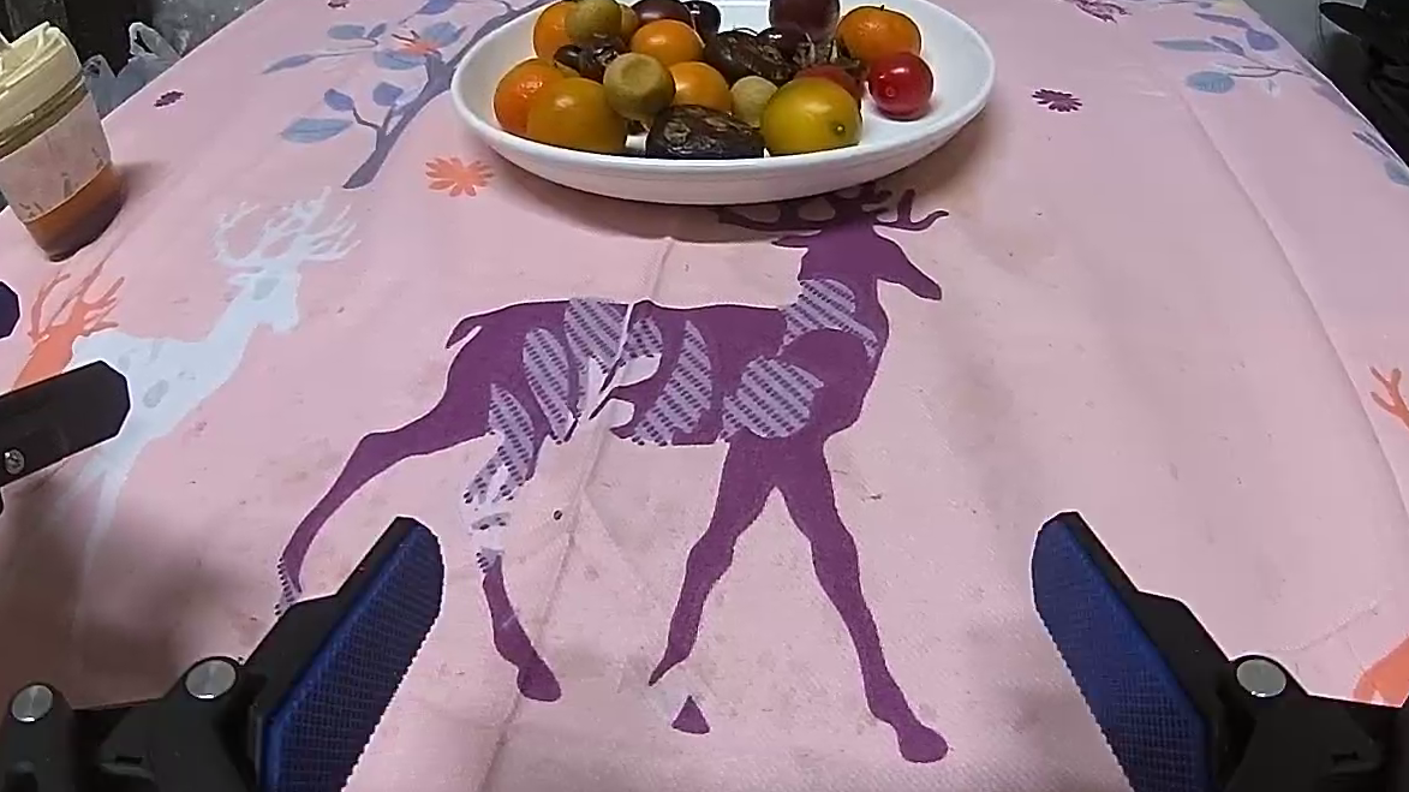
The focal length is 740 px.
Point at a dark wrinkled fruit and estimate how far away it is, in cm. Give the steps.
Location: (685, 127)
Endpoints: (649, 132), (758, 132)
Span in the image = 758 - 649 = 109 px
Actual span ≈ 4.0 cm
Distance = focal length × actual span / span in the image = 740 × 4.0 / 109 = 27.2 cm
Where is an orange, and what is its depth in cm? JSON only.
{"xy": [571, 112], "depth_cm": 26.7}
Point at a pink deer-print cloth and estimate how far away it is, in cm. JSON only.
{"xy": [738, 719], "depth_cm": 14.0}
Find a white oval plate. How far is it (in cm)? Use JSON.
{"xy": [959, 58], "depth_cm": 33.6}
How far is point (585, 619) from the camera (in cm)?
16.0
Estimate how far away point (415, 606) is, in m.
0.098
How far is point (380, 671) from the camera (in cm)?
8.4
